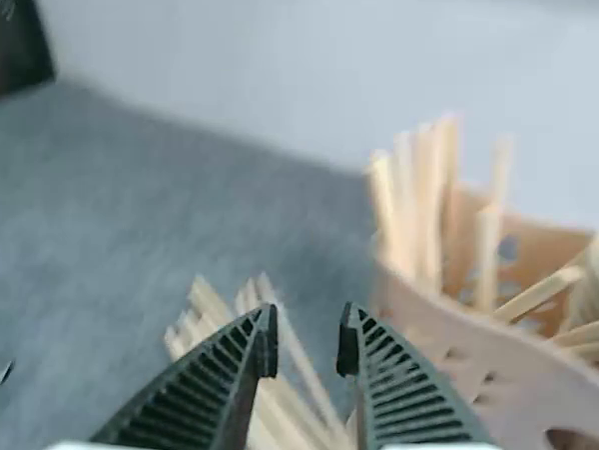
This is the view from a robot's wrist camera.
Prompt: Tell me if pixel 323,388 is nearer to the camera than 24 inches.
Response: yes

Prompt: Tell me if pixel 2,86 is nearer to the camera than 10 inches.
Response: no

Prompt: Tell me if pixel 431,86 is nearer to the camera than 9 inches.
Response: no

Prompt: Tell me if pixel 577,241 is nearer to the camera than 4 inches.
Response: no

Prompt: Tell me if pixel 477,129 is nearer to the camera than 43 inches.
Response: yes

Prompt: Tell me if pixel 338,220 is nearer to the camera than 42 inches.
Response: yes

